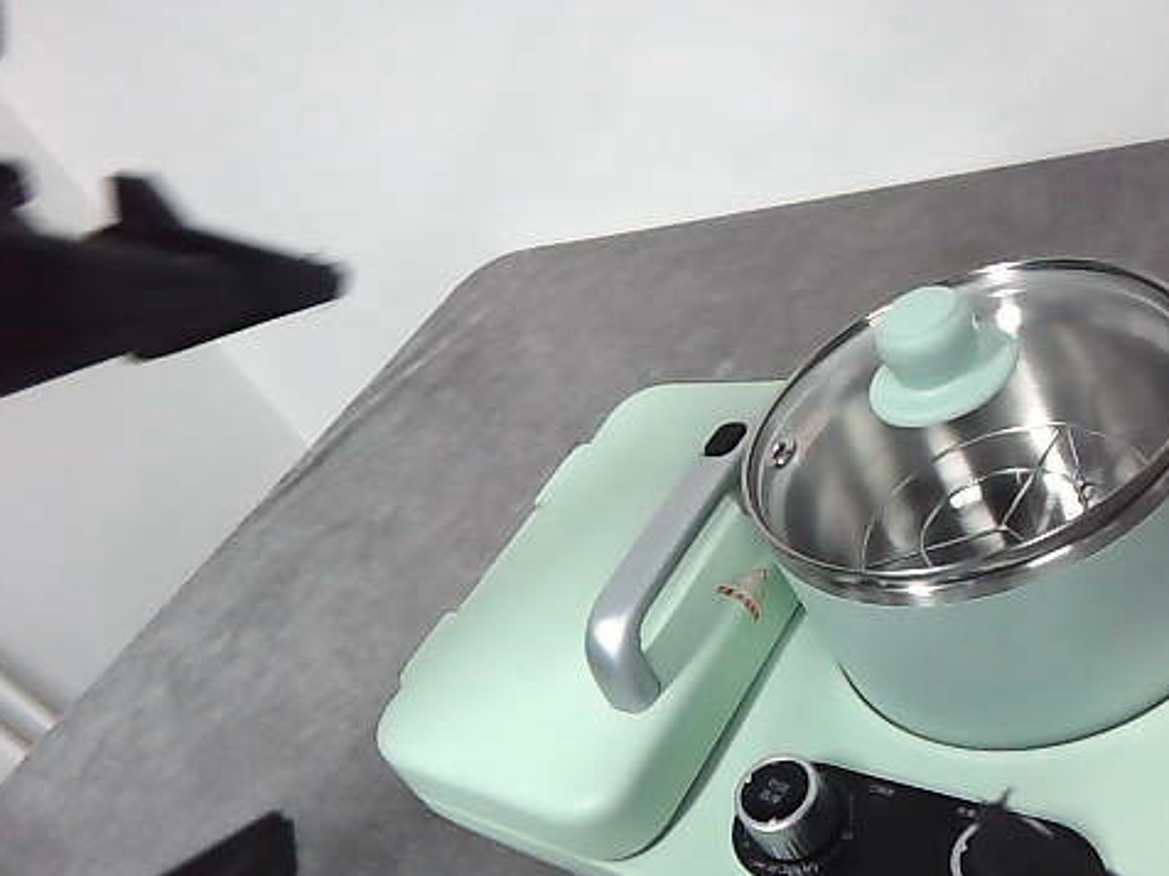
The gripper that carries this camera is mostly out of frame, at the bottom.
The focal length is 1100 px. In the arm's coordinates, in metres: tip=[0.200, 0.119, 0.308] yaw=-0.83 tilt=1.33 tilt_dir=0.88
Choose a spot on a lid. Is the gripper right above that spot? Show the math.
Lid: at (1003, 413)
Where the gripper would land: below the image
Offset right in the image ≈ 0.067 m
Offset up in the image ≈ 0.239 m
Image right, in the arm's axes = (cos(yaw), sin(yaw)) = (cos(-0.83), sin(-0.83)) = (0.675, -0.738)
Image up, in the arm's axes = (-sin(yaw), cos(yaw)) = (0.738, 0.675)
Move = offset right * image right + offset up * image up = 0.067 * (0.675, -0.738) + 0.239 * (0.738, 0.675) = (0.222, 0.112) m
Target = tip + move = (0.200, 0.119) + (0.222, 0.112) = (0.422, 0.231) m
Distance to move = sqrt(0.222^2 + 0.112^2) = 0.249 m
Lined up (within 0.02 m)? 0.249 >= 0.02, so no
